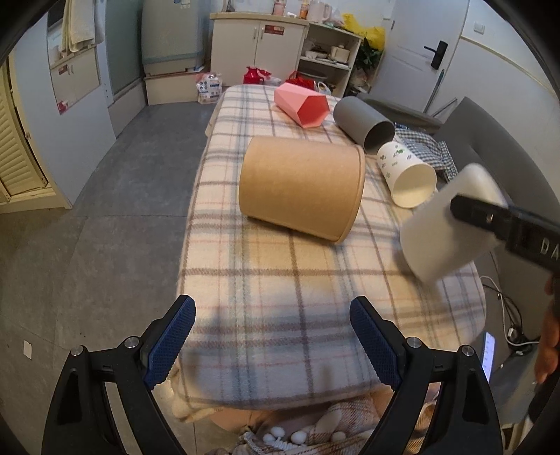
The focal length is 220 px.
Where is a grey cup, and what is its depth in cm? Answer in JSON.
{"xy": [364, 121], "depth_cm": 27.7}
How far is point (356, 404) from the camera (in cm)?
12.2
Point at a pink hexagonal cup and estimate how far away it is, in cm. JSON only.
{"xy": [303, 105], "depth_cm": 28.8}
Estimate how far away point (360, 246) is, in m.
0.207
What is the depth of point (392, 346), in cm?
6.5
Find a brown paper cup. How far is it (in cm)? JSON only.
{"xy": [301, 182], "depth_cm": 14.6}
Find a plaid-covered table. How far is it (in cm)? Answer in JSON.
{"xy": [280, 298], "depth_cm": 16.6}
